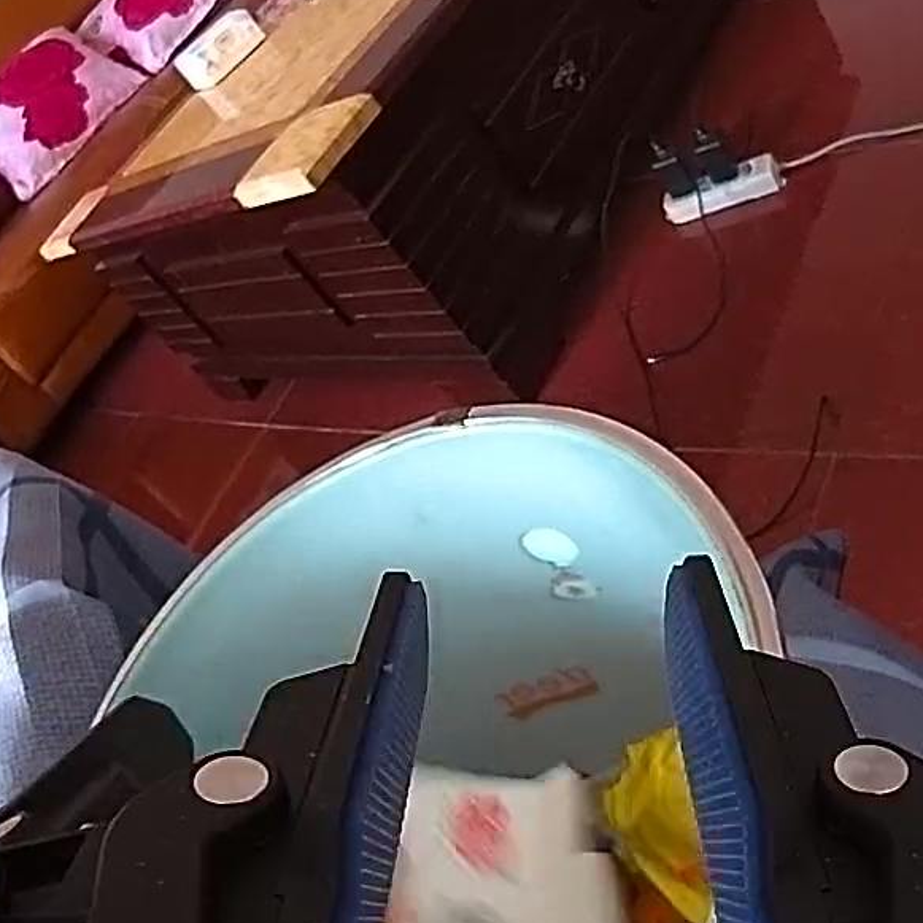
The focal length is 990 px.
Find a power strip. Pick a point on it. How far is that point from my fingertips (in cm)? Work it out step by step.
Where the fingertips would meet: pixel (540, 619), depth ~ 12.9 cm
Power strip: pixel (761, 177), depth ~ 127.6 cm
Ahead = object depth - fingertip depth = 127.6 - 12.9 = 114.7 cm
Right of the fingertips ~ 30.6 cm
Down from the fingertips ~ -26.6 cm
Distance = sqrt(ahead**2 + right**2 + down**2) = sqrt(114.7**2 + 30.6**2 + (-26.6)**2) = 121.7 cm
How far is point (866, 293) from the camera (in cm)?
106.8
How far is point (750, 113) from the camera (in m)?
1.443
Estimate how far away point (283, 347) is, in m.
1.439
